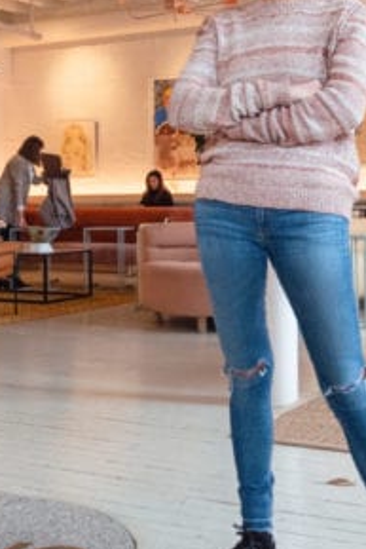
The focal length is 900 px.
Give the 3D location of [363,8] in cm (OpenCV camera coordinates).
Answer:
(38, -55, 183)

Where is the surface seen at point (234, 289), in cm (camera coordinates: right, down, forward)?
(11, 3, 187)

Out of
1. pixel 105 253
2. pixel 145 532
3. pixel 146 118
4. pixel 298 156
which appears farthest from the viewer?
pixel 146 118

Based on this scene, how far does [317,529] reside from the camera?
246cm

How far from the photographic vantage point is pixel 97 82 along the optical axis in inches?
574

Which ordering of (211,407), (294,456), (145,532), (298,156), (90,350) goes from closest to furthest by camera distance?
(298,156) < (145,532) < (294,456) < (211,407) < (90,350)

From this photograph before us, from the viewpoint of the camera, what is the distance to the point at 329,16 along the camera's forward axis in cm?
181

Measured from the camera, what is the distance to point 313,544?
2.35 metres

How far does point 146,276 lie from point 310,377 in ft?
7.36

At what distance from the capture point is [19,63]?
15.4 meters

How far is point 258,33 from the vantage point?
185 cm

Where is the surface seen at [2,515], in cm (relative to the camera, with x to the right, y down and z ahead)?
(-49, 65, 255)

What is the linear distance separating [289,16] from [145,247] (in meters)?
5.08

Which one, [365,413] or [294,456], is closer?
[365,413]

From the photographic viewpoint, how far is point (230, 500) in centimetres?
270

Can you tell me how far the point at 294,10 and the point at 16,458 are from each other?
1.95 meters

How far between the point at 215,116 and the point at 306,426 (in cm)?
209

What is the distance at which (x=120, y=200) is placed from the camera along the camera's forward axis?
14.1 meters

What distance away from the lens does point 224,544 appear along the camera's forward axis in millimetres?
2361

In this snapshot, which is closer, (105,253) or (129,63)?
(105,253)

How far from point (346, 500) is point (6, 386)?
2265mm

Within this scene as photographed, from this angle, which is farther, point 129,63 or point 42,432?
point 129,63

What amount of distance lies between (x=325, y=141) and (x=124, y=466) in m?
1.65
